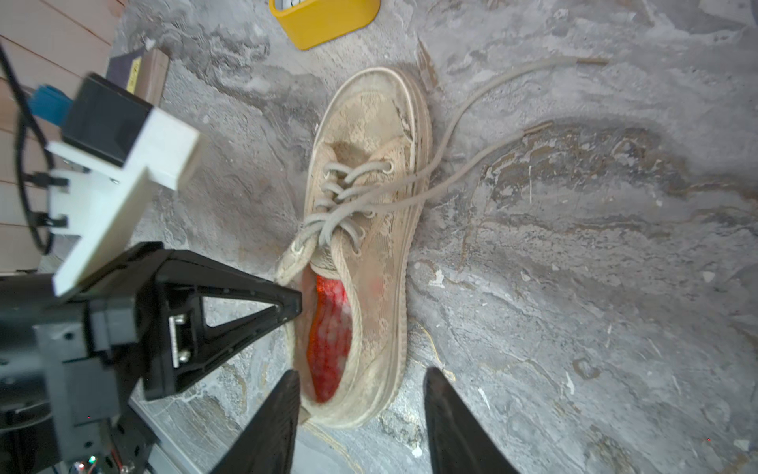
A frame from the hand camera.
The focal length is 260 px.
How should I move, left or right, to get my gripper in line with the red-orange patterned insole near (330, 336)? Relative to the end effector, the red-orange patterned insole near (330, 336) falls on the left.
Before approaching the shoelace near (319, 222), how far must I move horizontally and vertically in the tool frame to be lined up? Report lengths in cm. Aligning the claw with the shoelace near (319, 222) in the end effector's frame takes 2.8 centimeters left and 2.2 centimeters up.
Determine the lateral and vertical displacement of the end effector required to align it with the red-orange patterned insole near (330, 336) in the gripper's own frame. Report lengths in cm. The sideways and vertical offset from the gripper's axis to the red-orange patterned insole near (330, 336) is 2.5 centimeters left and 5.6 centimeters down.
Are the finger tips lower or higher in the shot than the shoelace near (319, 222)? The finger tips are lower in the shot.
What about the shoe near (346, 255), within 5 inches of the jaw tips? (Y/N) Y.
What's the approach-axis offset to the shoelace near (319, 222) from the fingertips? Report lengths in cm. The approach-axis offset between the TCP and the shoelace near (319, 222) is 8.3 centimeters.
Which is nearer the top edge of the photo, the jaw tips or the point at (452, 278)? The point at (452, 278) is nearer the top of the photo than the jaw tips.
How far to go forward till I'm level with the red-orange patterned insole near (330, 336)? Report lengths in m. The gripper's remaining advance to be level with the red-orange patterned insole near (330, 336) is 0.074 meters.
